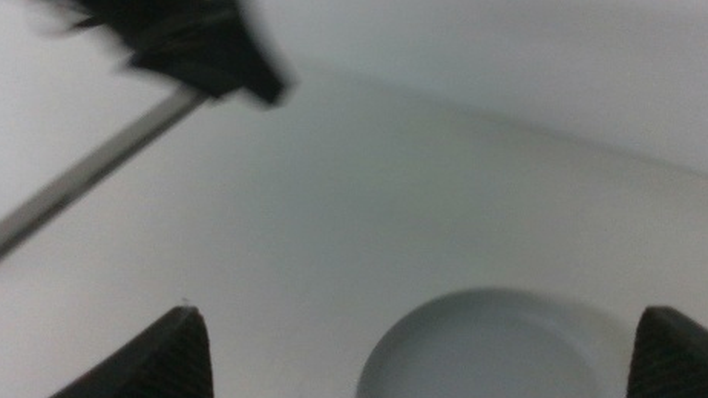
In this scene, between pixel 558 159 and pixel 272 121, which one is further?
pixel 272 121

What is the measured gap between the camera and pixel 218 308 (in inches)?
23.90

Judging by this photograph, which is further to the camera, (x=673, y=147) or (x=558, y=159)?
(x=558, y=159)

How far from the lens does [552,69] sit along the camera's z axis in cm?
66.0

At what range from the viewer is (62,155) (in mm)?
820

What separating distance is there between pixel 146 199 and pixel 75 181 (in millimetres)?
124

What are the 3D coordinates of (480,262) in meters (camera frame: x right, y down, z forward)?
(0.110, 0.055, 0.599)

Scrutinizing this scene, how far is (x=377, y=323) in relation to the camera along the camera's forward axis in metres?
0.57

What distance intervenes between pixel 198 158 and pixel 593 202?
0.42 metres

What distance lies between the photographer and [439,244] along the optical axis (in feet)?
2.04

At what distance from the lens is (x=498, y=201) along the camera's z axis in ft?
2.14

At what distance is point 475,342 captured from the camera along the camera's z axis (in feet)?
1.75

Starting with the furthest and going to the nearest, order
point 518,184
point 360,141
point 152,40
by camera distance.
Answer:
point 360,141
point 518,184
point 152,40

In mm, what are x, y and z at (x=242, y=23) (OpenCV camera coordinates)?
(-61, -96, 378)

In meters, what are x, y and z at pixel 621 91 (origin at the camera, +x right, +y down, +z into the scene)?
(0.245, -0.099, 0.627)

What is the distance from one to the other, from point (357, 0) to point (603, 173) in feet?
1.07

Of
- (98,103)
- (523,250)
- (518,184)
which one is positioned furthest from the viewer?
(98,103)

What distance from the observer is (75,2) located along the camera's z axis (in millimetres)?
363

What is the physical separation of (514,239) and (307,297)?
0.622ft

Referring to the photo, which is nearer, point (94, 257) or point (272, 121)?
point (94, 257)

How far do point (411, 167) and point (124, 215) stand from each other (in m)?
0.30

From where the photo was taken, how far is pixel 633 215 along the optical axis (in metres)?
0.61

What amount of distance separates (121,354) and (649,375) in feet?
0.26
